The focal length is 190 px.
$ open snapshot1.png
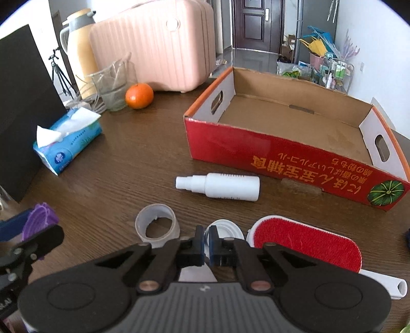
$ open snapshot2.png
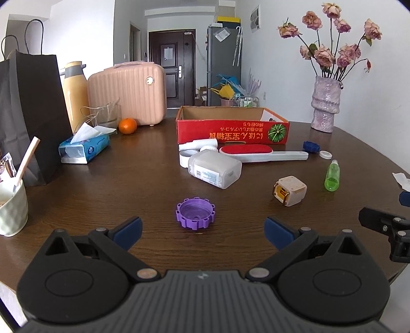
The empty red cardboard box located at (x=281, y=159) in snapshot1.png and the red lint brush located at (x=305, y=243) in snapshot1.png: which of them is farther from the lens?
empty red cardboard box
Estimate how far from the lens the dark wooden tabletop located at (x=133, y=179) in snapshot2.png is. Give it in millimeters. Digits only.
365
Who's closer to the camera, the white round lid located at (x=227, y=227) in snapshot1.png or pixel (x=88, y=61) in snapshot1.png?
white round lid located at (x=227, y=227) in snapshot1.png
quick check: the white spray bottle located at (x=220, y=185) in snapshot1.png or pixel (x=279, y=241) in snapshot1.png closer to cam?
pixel (x=279, y=241) in snapshot1.png
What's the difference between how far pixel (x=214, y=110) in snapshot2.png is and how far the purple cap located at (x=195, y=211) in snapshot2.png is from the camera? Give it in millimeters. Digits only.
423
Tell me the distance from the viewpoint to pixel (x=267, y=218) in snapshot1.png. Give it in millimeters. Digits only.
179
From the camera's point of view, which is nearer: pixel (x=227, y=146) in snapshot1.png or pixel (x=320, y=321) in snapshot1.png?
pixel (x=320, y=321) in snapshot1.png
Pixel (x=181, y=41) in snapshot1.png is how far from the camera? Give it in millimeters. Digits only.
298
